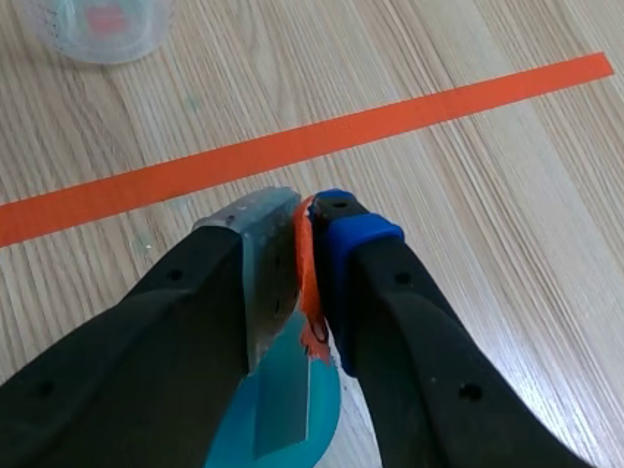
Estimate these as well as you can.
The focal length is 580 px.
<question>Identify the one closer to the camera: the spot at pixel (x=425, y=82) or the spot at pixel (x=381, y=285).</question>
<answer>The spot at pixel (x=381, y=285)</answer>
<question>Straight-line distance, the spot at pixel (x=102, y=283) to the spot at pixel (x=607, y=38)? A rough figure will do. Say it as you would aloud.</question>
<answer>Three hundred eighty-five millimetres</answer>
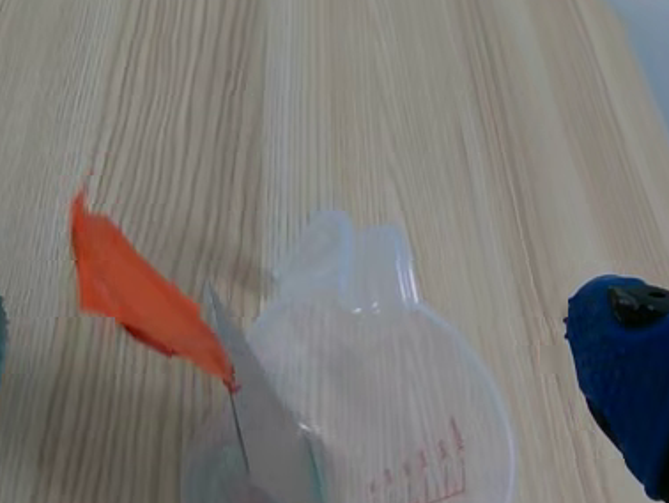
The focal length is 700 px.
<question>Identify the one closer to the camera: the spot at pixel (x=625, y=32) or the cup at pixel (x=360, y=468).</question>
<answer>The cup at pixel (x=360, y=468)</answer>
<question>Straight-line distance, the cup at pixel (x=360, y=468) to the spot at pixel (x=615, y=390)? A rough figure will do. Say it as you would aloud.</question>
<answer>One hundred eighty-nine millimetres</answer>
